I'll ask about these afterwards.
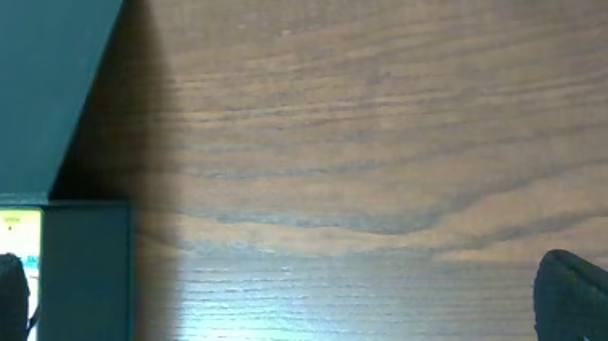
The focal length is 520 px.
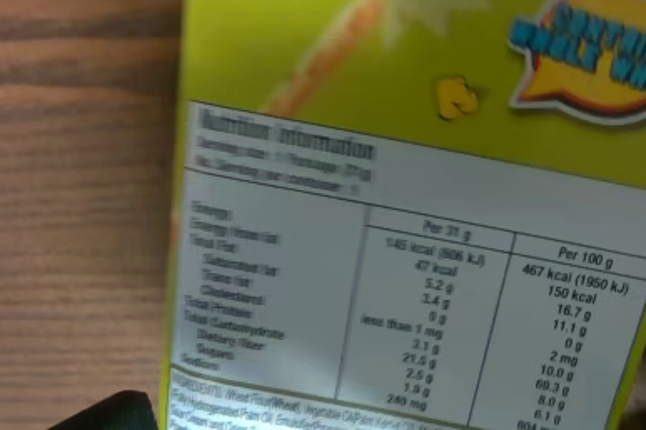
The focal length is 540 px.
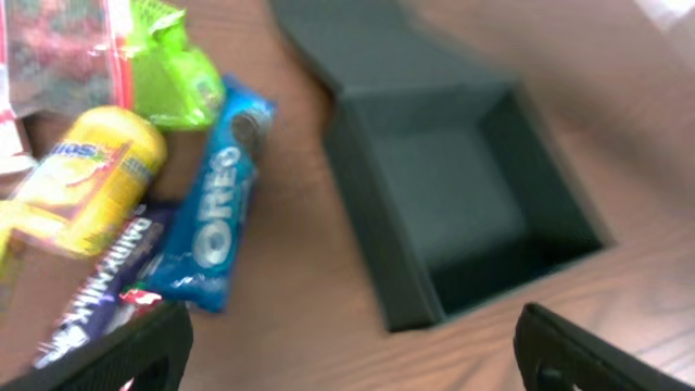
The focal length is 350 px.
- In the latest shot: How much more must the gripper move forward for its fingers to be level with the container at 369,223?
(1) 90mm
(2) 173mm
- 2
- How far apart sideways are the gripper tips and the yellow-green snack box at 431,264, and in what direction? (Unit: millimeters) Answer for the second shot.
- right 5mm
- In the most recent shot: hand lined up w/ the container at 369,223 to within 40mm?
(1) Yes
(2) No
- 2
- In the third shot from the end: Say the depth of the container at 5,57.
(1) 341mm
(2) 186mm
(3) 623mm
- 1
